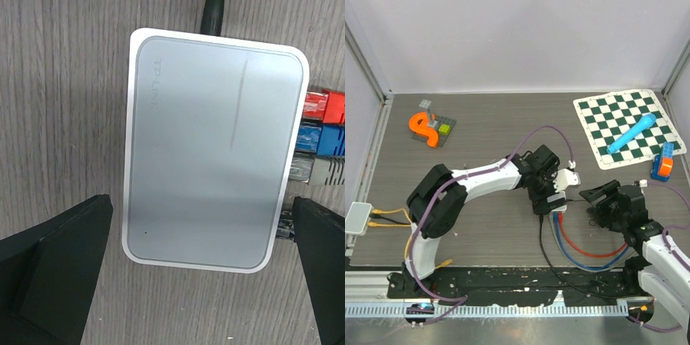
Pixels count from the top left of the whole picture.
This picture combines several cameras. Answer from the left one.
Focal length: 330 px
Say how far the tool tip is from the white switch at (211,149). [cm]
2.7cm
